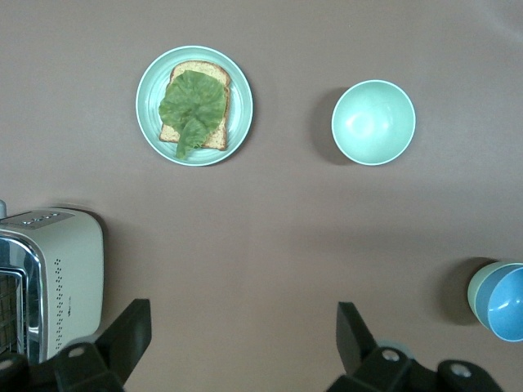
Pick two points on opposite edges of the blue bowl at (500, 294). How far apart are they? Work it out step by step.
Physical span ~ 11.4 cm
Edge pixels: (499, 269), (499, 336)
Span in the image = 336 - 269 = 67 px
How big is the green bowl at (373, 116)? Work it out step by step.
Physical span ~ 13.6 cm
Edge pixels: (373, 80), (373, 165)
Span in the image = 165 - 80 = 85 px
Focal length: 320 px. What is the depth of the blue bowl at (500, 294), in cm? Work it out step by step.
Distance from the camera = focal length * physical span / span in the image = 320 * 11.4 / 67 = 54.4 cm
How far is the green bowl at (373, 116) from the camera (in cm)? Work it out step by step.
Distance from the camera = focal length * physical span / span in the image = 320 * 13.6 / 85 = 51.2 cm
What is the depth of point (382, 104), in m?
0.537
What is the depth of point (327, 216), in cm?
58.3
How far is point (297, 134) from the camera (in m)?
0.564
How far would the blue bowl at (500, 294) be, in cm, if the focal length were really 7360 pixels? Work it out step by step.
Distance from the camera = focal length * physical span / span in the image = 7360 * 11.4 / 67 = 1252.3 cm
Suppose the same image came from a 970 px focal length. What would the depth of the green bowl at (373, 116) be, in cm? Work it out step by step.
Distance from the camera = focal length * physical span / span in the image = 970 * 13.6 / 85 = 155.2 cm
